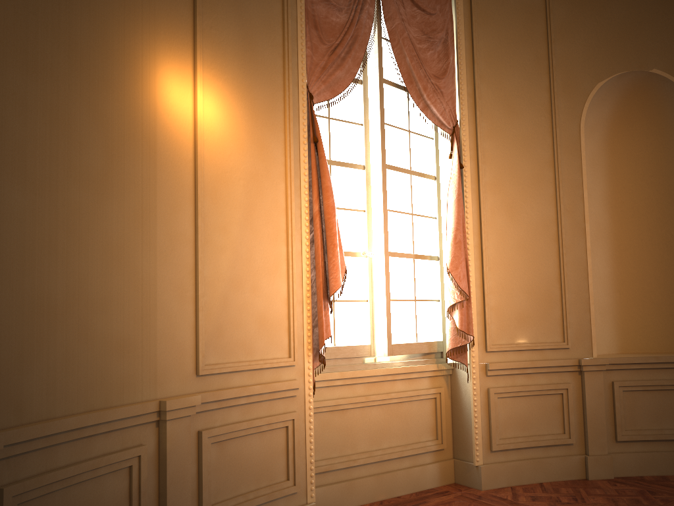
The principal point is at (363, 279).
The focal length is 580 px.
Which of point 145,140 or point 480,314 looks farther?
point 480,314

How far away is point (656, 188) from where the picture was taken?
16.2ft

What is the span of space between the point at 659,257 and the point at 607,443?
1.63 metres

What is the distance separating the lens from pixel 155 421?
258 centimetres

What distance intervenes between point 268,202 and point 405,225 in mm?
1231

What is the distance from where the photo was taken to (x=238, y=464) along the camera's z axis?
119 inches

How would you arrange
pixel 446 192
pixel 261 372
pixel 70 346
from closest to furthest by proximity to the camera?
pixel 70 346 < pixel 261 372 < pixel 446 192

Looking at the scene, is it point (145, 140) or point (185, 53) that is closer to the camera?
point (145, 140)

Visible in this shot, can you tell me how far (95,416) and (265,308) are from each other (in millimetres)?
1180

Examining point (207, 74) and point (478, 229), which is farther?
point (478, 229)

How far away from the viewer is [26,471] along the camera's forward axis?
198cm

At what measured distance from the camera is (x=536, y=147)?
4.52 m

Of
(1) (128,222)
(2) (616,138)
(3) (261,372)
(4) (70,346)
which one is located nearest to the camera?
(4) (70,346)

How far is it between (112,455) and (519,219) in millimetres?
3253

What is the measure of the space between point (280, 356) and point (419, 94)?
2.17 m

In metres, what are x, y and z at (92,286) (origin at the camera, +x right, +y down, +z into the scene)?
(-1.08, 0.03, 2.31)

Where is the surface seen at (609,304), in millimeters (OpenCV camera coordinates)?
(2077, 203, 4932)

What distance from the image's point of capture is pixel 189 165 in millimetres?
2867

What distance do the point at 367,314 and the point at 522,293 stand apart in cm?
123

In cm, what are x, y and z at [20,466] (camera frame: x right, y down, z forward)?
(-115, 62, 196)

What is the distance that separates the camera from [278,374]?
328cm

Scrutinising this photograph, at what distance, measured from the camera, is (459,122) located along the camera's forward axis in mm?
4350

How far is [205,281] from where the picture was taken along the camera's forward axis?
115 inches
